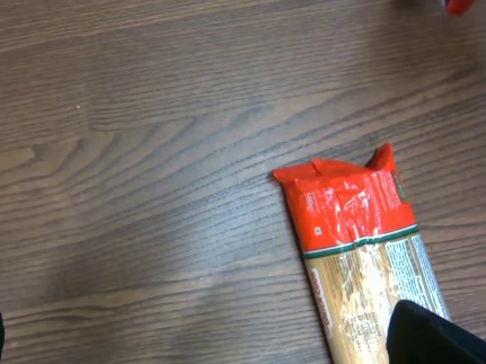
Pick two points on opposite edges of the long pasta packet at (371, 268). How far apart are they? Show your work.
Actual size ≈ 8.0 cm
Edges: (312, 288), (425, 252)
Size in pixels = √((425 − 312)² + (288 − 252)²) = 119 px
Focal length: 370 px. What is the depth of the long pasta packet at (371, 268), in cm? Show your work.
Distance from the camera = focal length × actual size / size in pixels = 370 × 8.0 / 119 = 24.9 cm
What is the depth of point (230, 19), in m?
0.314
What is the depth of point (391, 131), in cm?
29.9
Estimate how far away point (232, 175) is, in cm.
29.1
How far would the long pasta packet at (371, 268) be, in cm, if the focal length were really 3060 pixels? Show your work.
Distance from the camera = focal length × actual size / size in pixels = 3060 × 8.0 / 119 = 205.7 cm
